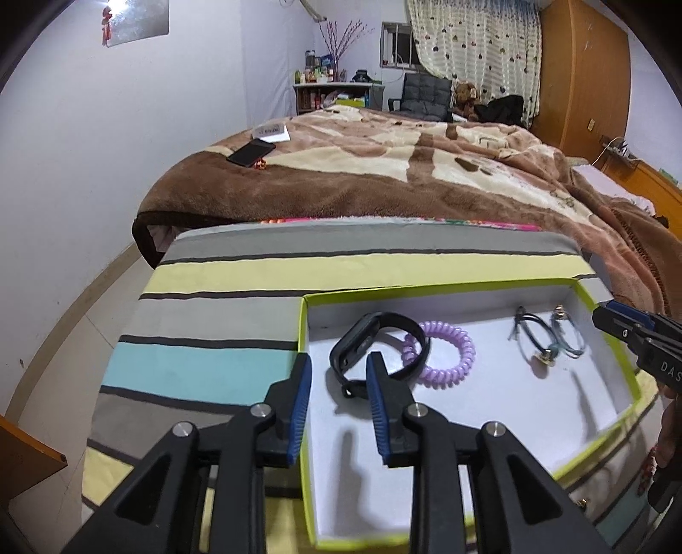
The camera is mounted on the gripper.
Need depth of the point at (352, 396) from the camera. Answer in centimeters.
about 15.3 cm
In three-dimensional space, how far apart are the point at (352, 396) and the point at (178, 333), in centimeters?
about 14.7 cm
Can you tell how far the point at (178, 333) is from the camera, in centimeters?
about 18.6 cm
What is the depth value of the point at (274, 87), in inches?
about 63.0 in
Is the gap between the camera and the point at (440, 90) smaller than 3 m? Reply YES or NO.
YES
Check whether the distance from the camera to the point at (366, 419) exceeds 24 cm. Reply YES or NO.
NO
